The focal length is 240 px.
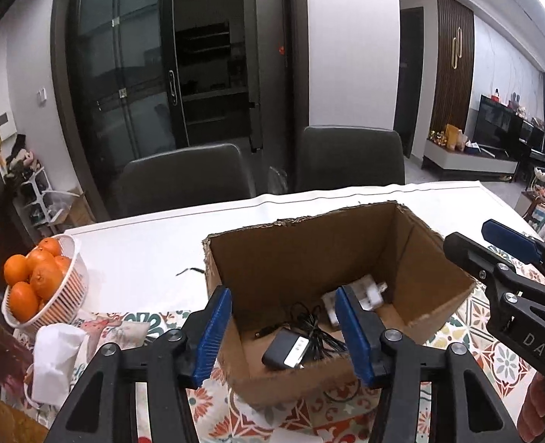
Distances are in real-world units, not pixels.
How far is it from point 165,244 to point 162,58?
3.830ft

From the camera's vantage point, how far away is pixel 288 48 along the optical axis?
1.086m

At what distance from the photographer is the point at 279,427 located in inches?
7.33

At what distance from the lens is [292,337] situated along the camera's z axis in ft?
0.817

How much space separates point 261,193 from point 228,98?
1533 millimetres

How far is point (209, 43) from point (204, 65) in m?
0.271

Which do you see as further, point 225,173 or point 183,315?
point 225,173

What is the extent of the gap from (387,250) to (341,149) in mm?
503

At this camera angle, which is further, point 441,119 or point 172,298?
point 441,119

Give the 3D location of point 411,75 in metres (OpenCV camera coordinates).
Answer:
(1.689, -1.840, 2.130)

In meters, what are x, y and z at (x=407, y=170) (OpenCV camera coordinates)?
(1.528, -0.592, 2.314)

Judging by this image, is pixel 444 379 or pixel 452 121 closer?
pixel 444 379

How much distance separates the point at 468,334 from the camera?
0.233 meters

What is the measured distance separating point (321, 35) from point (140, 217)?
3.973ft

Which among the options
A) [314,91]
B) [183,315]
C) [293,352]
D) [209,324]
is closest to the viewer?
[209,324]

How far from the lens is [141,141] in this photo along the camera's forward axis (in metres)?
1.263

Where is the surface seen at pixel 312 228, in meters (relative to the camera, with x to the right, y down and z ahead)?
(0.041, 0.008, 0.240)

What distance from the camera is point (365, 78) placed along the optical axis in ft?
3.632

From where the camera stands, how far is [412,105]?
2.301 metres

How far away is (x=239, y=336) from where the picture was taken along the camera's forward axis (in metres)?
0.270

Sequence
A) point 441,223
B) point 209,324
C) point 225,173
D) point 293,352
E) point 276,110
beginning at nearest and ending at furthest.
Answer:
point 209,324 → point 293,352 → point 441,223 → point 225,173 → point 276,110

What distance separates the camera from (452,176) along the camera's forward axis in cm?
202.4

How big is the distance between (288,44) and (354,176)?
95.4 cm
